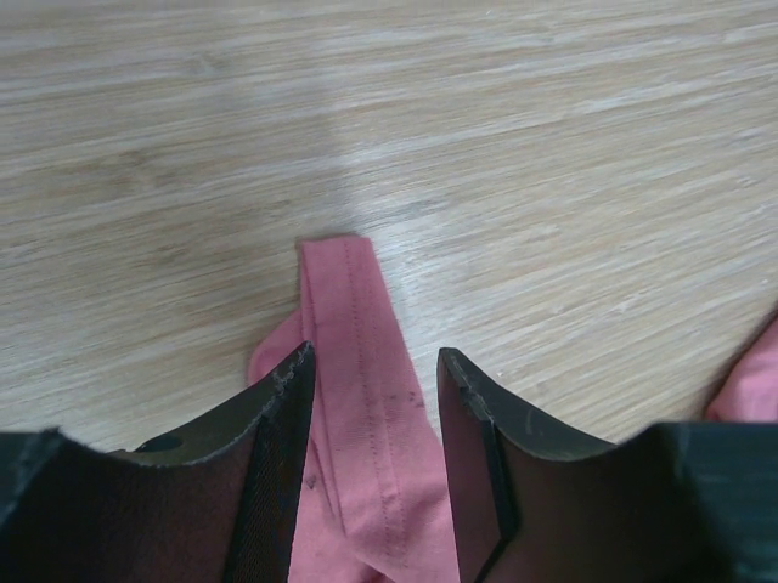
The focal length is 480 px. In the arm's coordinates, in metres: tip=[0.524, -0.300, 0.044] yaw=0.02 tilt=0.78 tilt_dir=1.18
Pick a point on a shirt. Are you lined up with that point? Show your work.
Shirt: at (365, 413)
Where the gripper would land, going straight down: (358, 337)
Error right in the image ≈ 0.001 m
Error up in the image ≈ -0.028 m
Image right, in the arm's axes = (cos(yaw), sin(yaw)) = (cos(0.02), sin(0.02)) = (1.000, 0.020)
Image up, in the arm's axes = (-sin(yaw), cos(yaw)) = (-0.020, 1.000)
Move = error right · image right + error up · image up = 0.001 · (1.000, 0.020) + (-0.028) · (-0.020, 1.000) = (0.002, -0.028) m
Target = tip + move = (0.524, -0.300) + (0.002, -0.028) = (0.526, -0.328) m
Length of the move = √(0.002² + (-0.028)²) = 0.028 m
Lined up (within 0.02 m)? 0.028 ≥ 0.02, so no
